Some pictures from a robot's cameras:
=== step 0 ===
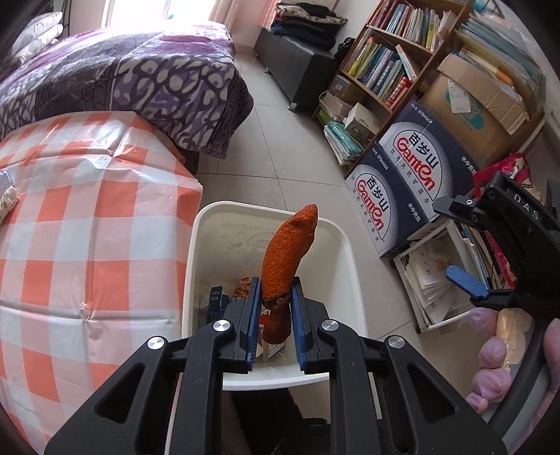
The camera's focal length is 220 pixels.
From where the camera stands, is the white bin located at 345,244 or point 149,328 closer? point 149,328
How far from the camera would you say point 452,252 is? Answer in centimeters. 64.6
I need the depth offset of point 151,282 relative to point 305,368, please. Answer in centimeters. 12.9
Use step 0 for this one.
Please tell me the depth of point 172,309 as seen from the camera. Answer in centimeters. 18.8
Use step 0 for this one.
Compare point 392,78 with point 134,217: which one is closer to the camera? point 134,217
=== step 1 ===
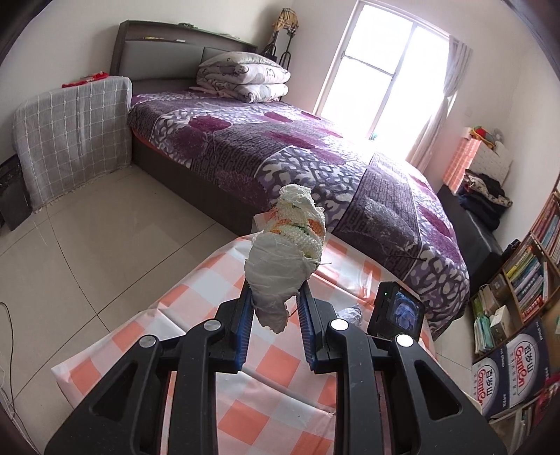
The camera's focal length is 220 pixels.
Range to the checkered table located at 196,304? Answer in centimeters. 32.4
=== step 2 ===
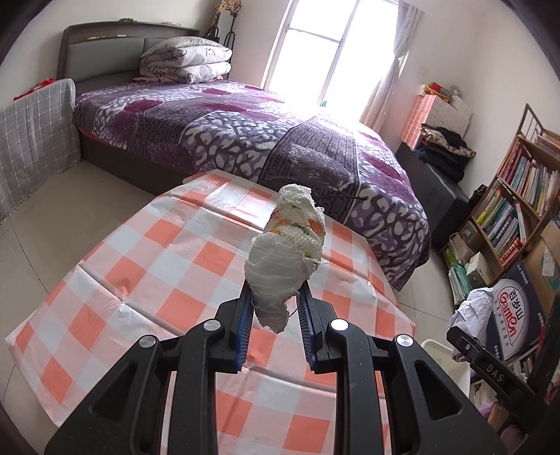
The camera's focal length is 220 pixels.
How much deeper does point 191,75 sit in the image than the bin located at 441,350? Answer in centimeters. 54.2
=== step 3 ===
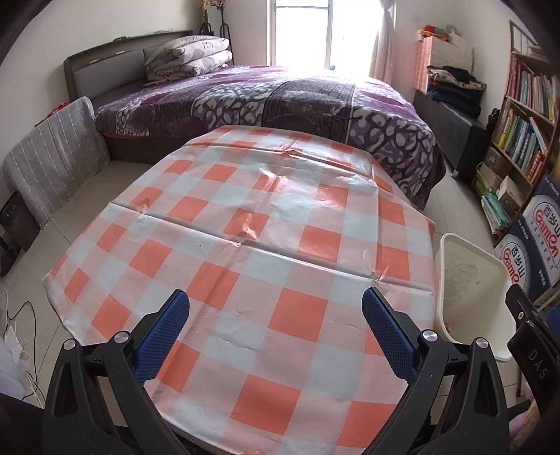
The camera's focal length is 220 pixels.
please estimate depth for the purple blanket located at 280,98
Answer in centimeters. 57.0
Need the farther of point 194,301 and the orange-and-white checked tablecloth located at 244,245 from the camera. orange-and-white checked tablecloth located at 244,245
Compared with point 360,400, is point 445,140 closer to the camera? no
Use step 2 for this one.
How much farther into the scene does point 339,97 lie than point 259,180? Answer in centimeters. 152.1
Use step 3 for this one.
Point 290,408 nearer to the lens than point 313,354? yes
